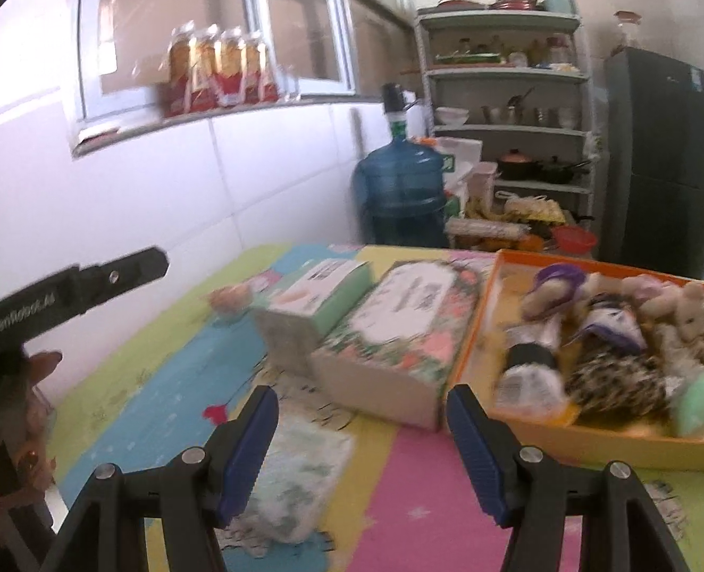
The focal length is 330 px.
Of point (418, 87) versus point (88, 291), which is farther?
point (418, 87)

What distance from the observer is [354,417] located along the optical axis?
220 millimetres

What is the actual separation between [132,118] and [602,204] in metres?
2.410

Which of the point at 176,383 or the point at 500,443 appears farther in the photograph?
the point at 176,383

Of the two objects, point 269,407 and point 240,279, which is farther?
point 240,279

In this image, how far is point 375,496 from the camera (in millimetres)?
163

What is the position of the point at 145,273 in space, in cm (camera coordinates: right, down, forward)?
(-11.5, -0.8, 15.5)

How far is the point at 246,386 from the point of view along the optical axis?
26.6 cm

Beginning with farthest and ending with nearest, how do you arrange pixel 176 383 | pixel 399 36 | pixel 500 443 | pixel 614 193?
pixel 399 36
pixel 614 193
pixel 176 383
pixel 500 443

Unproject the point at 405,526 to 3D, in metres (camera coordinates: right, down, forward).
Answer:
(0.029, 0.132, 0.142)

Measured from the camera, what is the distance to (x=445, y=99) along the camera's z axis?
1.906 metres

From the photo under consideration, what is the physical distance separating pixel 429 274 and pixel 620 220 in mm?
1936

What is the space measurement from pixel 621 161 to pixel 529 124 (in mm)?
657

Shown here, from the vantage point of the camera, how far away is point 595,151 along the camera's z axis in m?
1.340

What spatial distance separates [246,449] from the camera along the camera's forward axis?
8.1cm

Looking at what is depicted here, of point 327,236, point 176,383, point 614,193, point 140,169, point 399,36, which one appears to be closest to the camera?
point 176,383

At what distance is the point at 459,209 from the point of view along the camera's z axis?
4.232ft

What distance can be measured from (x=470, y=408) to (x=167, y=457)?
0.234 m

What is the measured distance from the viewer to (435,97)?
1.844 meters

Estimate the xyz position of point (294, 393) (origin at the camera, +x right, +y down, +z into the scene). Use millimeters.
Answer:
(-47, 86, 250)

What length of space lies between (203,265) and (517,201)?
1.310 meters

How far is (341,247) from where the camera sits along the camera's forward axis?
0.512 m
